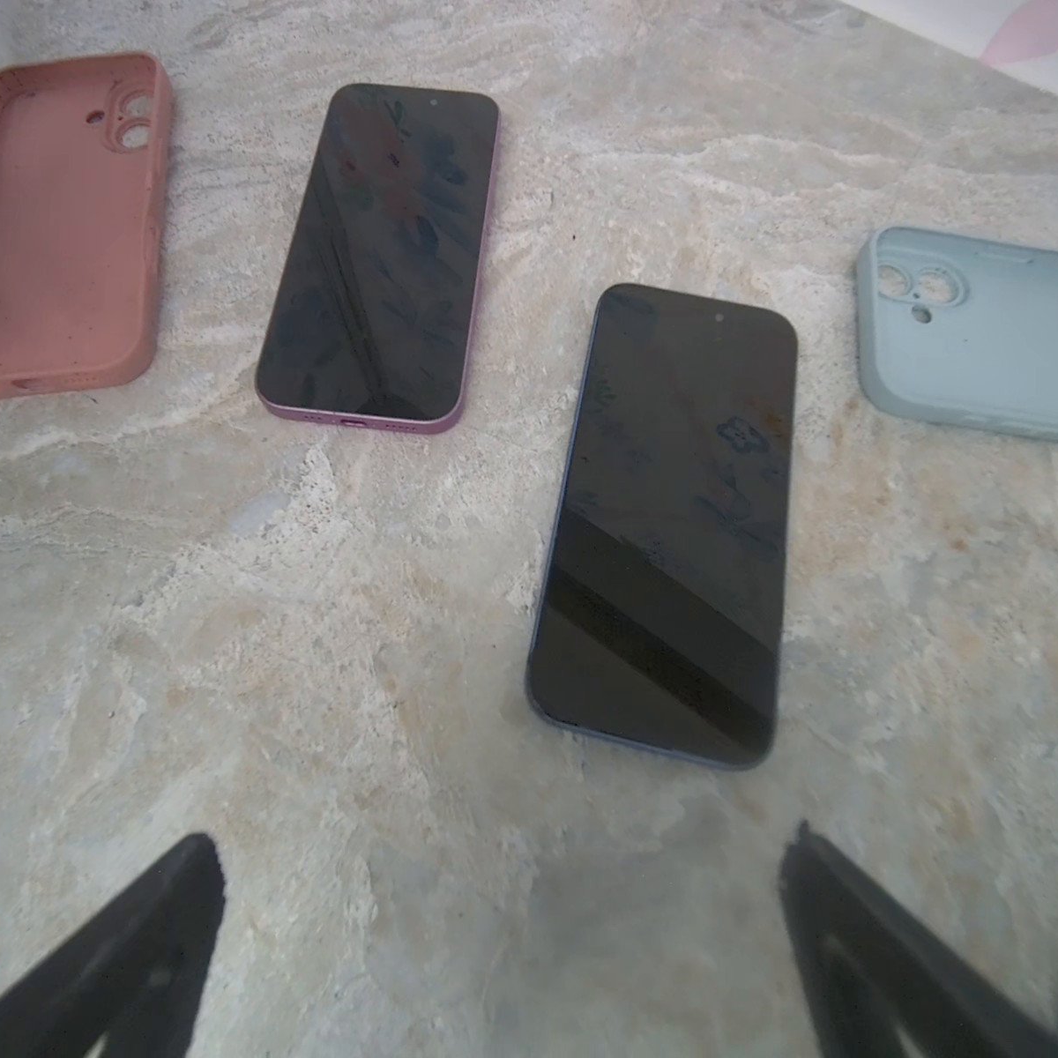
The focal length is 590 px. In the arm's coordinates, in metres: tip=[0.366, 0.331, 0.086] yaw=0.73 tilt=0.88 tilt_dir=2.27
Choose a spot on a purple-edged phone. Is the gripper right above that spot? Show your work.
Purple-edged phone: pixel (368, 336)
Spot straight below the gripper: (487, 845)
Error right in the image ≈ -0.042 m
Error up in the image ≈ 0.150 m
Image right, in the arm's axes = (cos(yaw), sin(yaw)) = (cos(0.73), sin(0.73)) = (0.745, 0.667)
Image up, in the arm's axes = (-sin(yaw), cos(yaw)) = (-0.667, 0.745)
Move = error right · image right + error up · image up = -0.042 · (0.745, 0.667) + 0.150 · (-0.667, 0.745) = (-0.131, 0.084) m
New position = tip + move = (0.366, 0.331) + (-0.131, 0.084) = (0.235, 0.415) m
Distance to move = √((-0.131)² + 0.084²) = 0.156 m
Lined up (within 0.02 m)? 0.156 ≥ 0.02, so no
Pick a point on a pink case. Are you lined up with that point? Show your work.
Pink case: pixel (56, 211)
Spot straight below the gripper: (487, 845)
Error right in the image ≈ -0.167 m
Error up in the image ≈ 0.209 m
Image right, in the arm's axes = (cos(yaw), sin(yaw)) = (cos(0.73), sin(0.73)) = (0.745, 0.667)
Image up, in the arm's axes = (-sin(yaw), cos(yaw)) = (-0.667, 0.745)
Move = error right · image right + error up · image up = -0.167 · (0.745, 0.667) + 0.209 · (-0.667, 0.745) = (-0.264, 0.044) m
New position = tip + move = (0.366, 0.331) + (-0.264, 0.044) = (0.102, 0.375) m
Distance to move = √((-0.264)² + 0.044²) = 0.268 m
Lined up (within 0.02 m)? 0.268 ≥ 0.02, so no
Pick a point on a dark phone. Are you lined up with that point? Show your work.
Dark phone: pixel (656, 644)
Spot straight below the gripper: (487, 845)
Error right in the image ≈ 0.049 m
Error up in the image ≈ 0.049 m
Image right, in the arm's axes = (cos(yaw), sin(yaw)) = (cos(0.73), sin(0.73)) = (0.745, 0.667)
Image up, in the arm's axes = (-sin(yaw), cos(yaw)) = (-0.667, 0.745)
Move = error right · image right + error up · image up = 0.049 · (0.745, 0.667) + 0.049 · (-0.667, 0.745) = (0.004, 0.069) m
New position = tip + move = (0.366, 0.331) + (0.004, 0.069) = (0.370, 0.400) m
Distance to move = √(0.004² + 0.069²) = 0.069 m
Lined up (within 0.02 m)? 0.069 ≥ 0.02, so no
